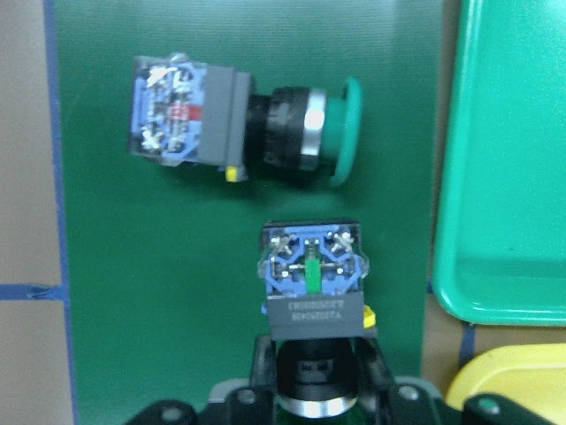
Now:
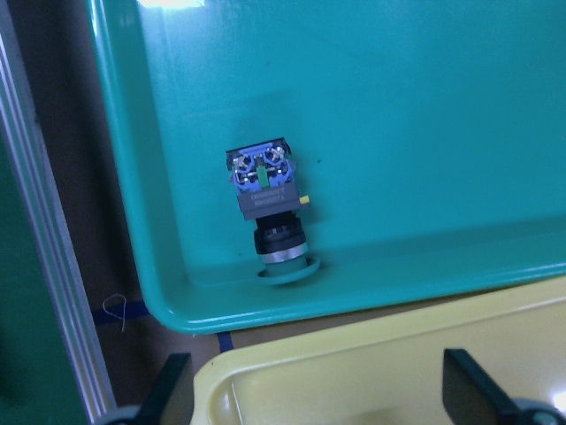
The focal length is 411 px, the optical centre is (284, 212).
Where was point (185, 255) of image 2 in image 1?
[458, 239]
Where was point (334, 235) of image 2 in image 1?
out of view
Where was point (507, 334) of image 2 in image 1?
out of view
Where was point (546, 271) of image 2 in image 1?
out of view
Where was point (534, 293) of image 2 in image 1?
out of view
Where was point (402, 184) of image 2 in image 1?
out of view
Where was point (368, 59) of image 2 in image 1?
out of view
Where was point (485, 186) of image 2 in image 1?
out of view
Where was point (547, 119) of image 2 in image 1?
out of view
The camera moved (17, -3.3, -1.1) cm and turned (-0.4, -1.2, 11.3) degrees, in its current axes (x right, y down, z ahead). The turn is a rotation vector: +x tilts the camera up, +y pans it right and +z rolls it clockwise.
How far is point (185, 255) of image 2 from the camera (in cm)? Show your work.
In image 1: (458, 239)
Lens distortion: small
With the camera's turn undone = (458, 239) rotated by (0.4, 1.2, -11.3) degrees = (470, 201)
Parallax in x = 470 - 185 = 285 px
Pixels from centre = 470 - 284 = 186 px
Depth = (focal length * move right - pixels from centre * move ahead) / parallax = (411 * 17 - 186 * (-1.1)) / 285 = (6987 - (-204.6)) / 285 = 7191.6 / 285 = 25.2 cm
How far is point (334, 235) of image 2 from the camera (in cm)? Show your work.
In image 1: out of view, so can't triangulate
Depth by eye: about 25.5 cm
